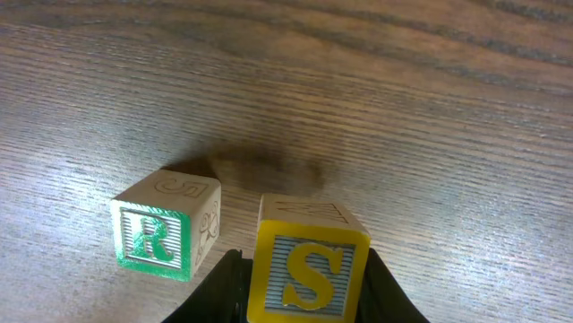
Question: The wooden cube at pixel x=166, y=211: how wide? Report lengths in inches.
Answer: 1.7

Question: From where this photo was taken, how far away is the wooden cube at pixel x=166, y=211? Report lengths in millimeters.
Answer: 99

